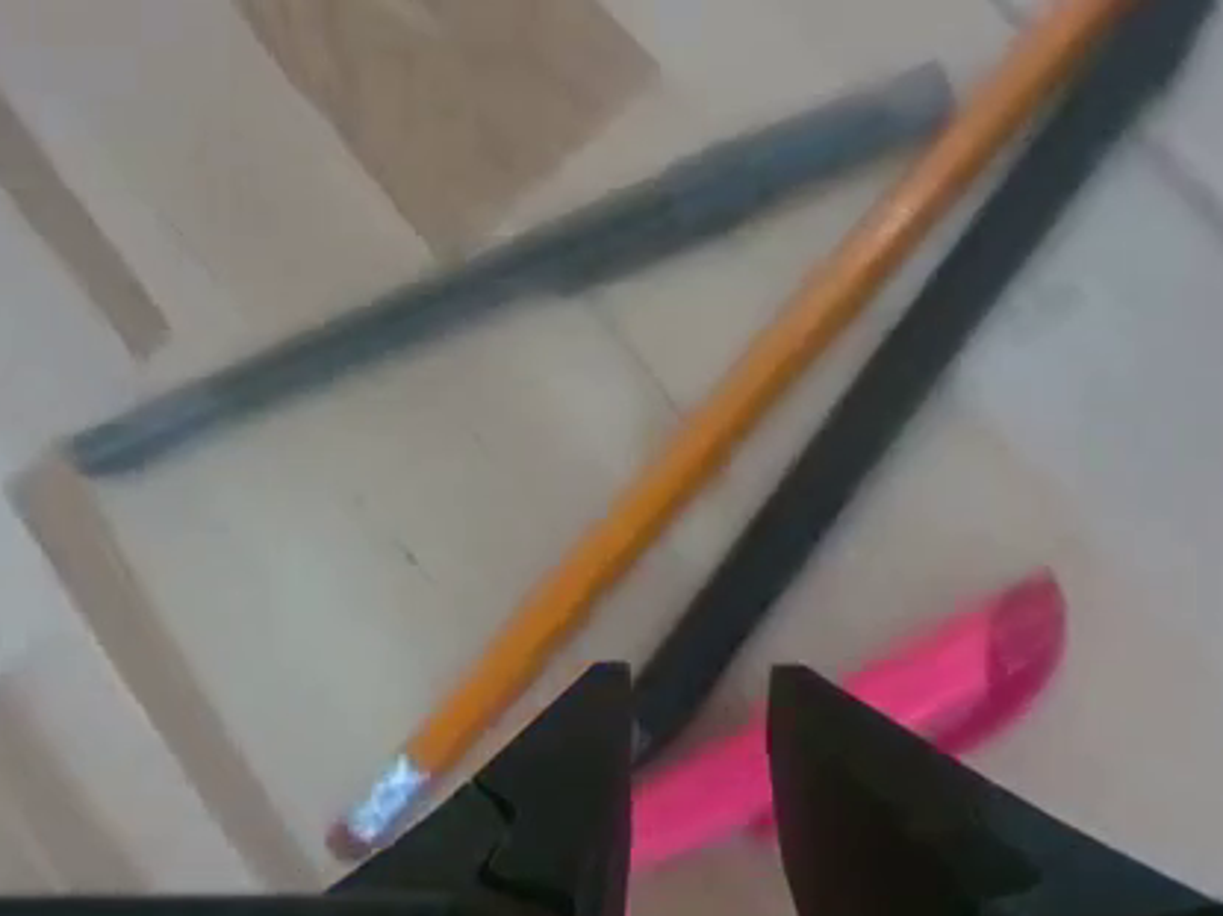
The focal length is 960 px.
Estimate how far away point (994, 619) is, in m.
0.126
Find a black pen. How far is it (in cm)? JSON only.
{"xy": [897, 387], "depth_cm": 13.4}
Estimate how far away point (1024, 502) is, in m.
0.132
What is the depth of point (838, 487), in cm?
13.5
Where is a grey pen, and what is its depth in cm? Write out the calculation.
Pixel: (523, 260)
Edges: (89, 474), (948, 86)
Span in the image = √((948 − 89)² + (474 − 86)²) = 943 px
Real span ≈ 15.2 cm
Depth = focal length × real span / span in the image = 960 × 15.2 / 943 = 15.5 cm
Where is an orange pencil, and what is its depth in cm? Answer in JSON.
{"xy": [761, 378], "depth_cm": 13.9}
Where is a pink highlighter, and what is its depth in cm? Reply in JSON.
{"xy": [926, 681], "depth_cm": 12.6}
